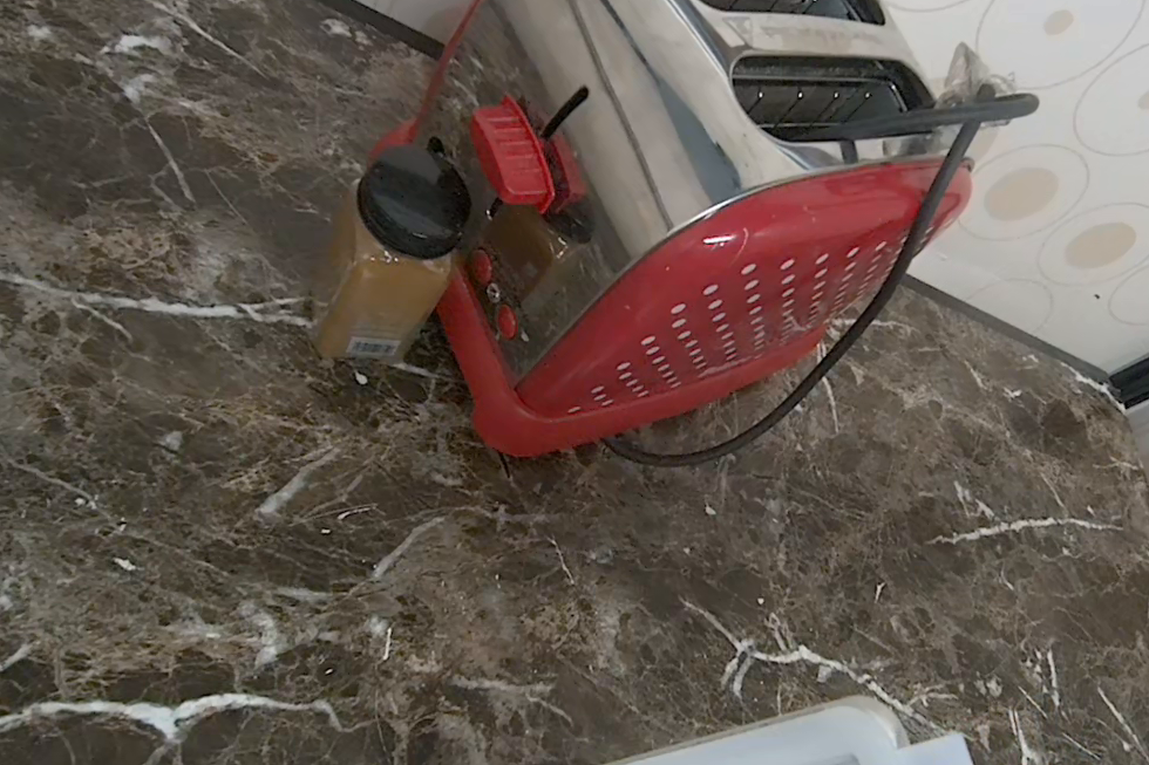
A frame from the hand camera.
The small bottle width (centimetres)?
Around 4.9 centimeters, I'd say.
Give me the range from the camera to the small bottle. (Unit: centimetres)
Close to 30.6 centimeters.
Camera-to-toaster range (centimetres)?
Roughly 30.2 centimeters.
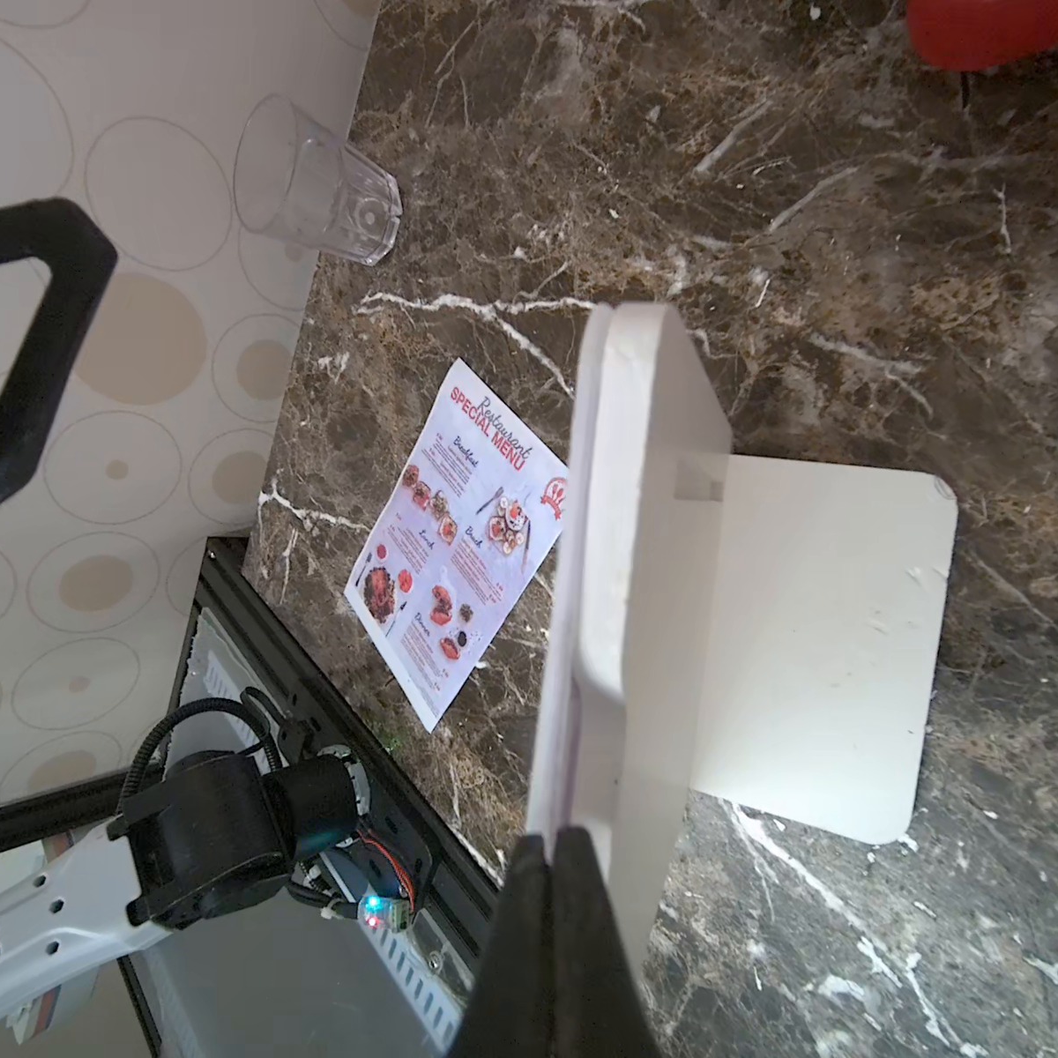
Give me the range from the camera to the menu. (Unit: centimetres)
Close to 40.2 centimeters.
